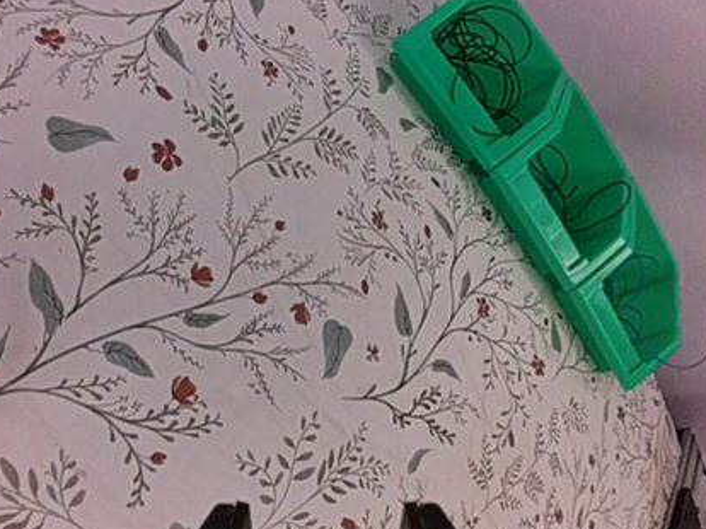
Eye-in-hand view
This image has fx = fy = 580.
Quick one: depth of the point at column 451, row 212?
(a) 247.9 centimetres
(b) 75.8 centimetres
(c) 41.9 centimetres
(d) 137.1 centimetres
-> c
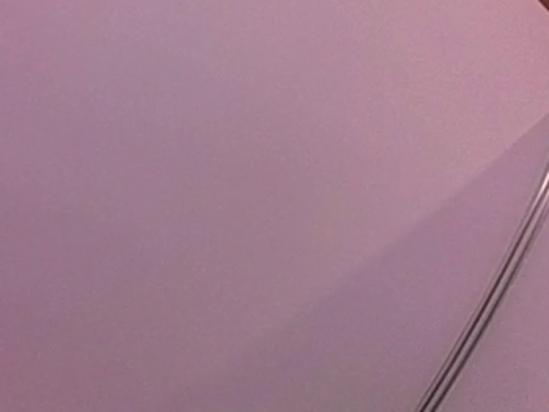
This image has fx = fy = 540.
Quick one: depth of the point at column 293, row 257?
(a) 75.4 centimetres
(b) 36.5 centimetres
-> a
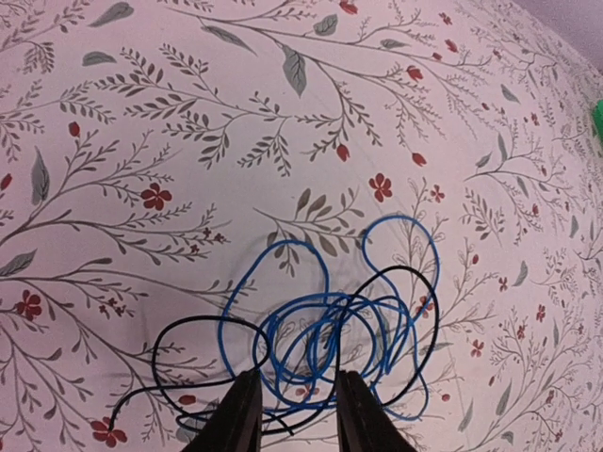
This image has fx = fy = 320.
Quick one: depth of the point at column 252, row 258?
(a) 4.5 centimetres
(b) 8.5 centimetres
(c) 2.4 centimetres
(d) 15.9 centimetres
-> d
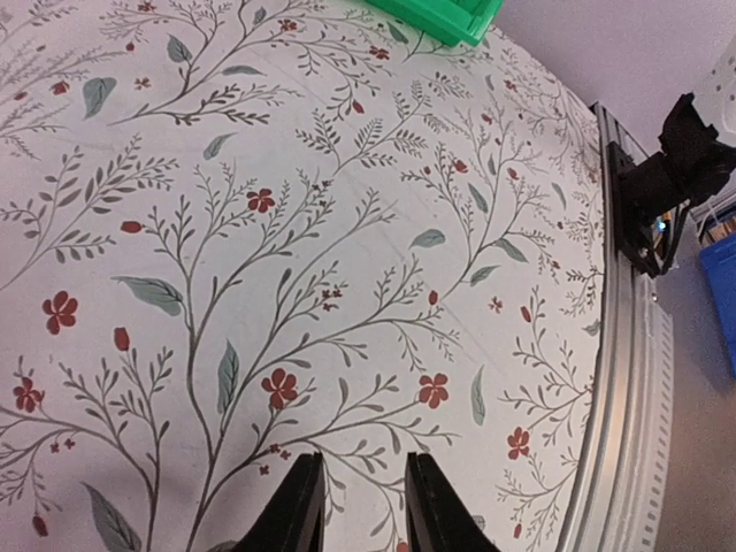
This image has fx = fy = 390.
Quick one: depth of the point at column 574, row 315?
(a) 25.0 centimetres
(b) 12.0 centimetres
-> a
